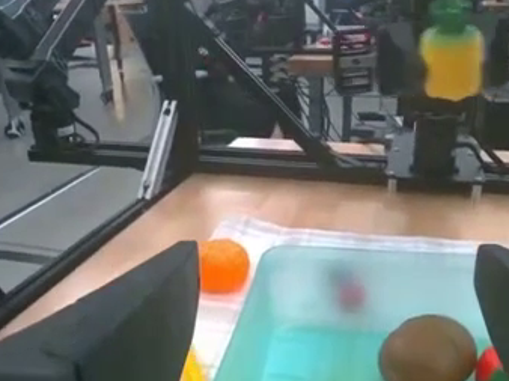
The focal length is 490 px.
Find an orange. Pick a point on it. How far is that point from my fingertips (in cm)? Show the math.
Where the fingertips would meet: at (337, 278), depth ≈ 10.9 cm
Orange: at (223, 256), depth ≈ 42.6 cm
Ahead = object depth - fingertip depth = 42.6 - 10.9 = 31.7 cm
Right of the fingertips ≈ -6.9 cm
Down from the fingertips ≈ 3.5 cm
Straight-line distance = √(ahead² + right² + down²) = √(31.7² + (-6.9)² + 3.5²) = 32.6 cm
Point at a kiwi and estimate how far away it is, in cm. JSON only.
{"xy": [428, 351], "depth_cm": 29.9}
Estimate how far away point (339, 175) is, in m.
0.679
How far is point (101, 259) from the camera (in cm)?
50.5
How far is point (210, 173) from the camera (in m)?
0.731
